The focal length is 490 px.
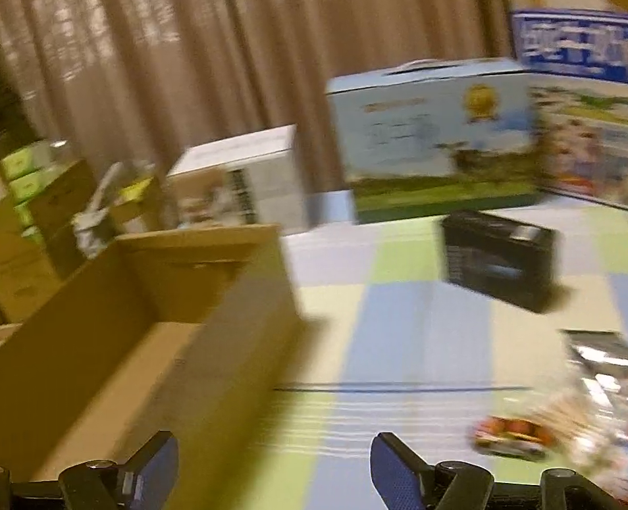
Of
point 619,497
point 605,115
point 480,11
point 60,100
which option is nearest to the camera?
point 619,497

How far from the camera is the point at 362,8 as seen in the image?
55.93 inches

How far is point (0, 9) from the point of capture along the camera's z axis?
1536mm

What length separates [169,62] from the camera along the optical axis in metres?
1.56

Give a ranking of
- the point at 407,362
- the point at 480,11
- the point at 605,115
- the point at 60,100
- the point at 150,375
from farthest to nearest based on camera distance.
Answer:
the point at 60,100 → the point at 480,11 → the point at 605,115 → the point at 150,375 → the point at 407,362

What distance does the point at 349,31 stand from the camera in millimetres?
1463

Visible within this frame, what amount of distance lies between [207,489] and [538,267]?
0.36m

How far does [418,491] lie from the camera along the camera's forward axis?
8.5 cm

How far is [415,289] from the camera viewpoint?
0.55 meters

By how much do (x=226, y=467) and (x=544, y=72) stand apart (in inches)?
24.81

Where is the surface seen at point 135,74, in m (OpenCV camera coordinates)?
(-0.625, -0.675, 1.615)

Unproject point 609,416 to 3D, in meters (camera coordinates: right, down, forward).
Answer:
(0.235, 0.116, 0.318)

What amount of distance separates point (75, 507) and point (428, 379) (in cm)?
39.7

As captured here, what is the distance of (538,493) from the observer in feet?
0.25

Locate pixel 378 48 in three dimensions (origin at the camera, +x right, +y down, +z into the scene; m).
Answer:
(0.214, -0.669, 1.475)

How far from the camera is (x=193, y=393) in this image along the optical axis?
325 mm

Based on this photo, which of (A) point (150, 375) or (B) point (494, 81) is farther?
(B) point (494, 81)

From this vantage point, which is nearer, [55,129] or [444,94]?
[444,94]

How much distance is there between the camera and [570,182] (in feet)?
2.14

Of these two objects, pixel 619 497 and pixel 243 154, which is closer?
pixel 619 497

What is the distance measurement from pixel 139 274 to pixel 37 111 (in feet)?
5.38

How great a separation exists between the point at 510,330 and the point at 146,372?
392 mm

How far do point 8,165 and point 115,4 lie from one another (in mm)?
679
